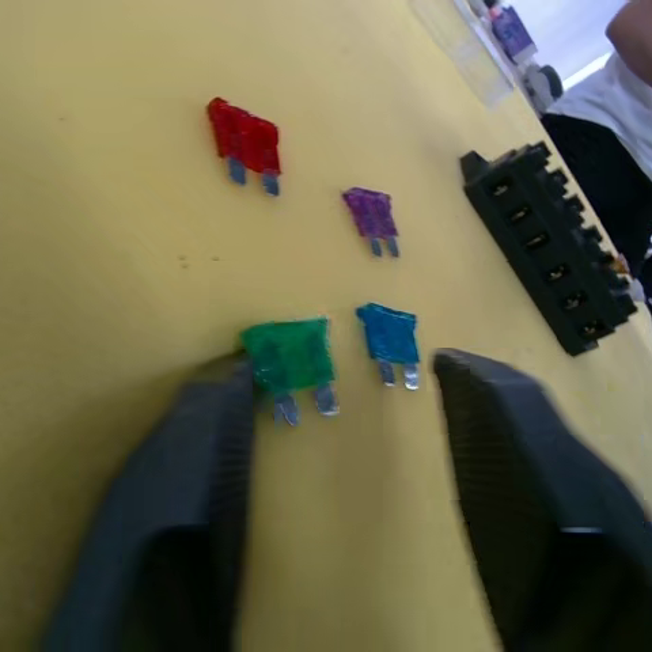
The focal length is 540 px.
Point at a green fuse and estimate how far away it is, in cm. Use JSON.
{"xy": [288, 352], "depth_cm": 9.9}
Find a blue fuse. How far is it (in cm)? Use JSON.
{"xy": [391, 340], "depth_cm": 12.9}
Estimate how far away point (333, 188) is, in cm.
14.6
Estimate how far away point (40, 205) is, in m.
0.077
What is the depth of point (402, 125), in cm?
21.3
